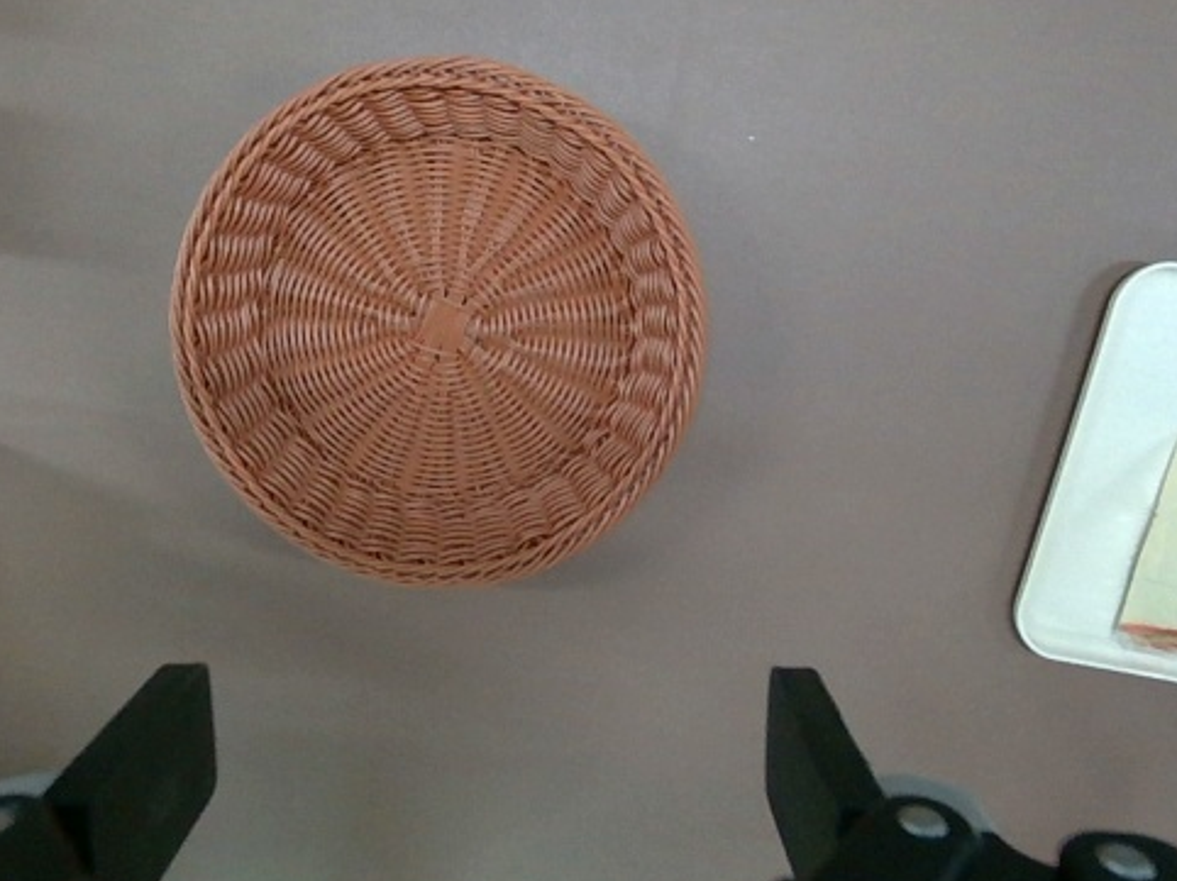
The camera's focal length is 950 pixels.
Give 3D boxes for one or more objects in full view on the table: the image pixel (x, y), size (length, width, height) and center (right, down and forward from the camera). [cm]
- round wicker basket: [435, 320]; [28.4, 28.1, 5.4]; [-8.3, -6.6, 54.1] cm

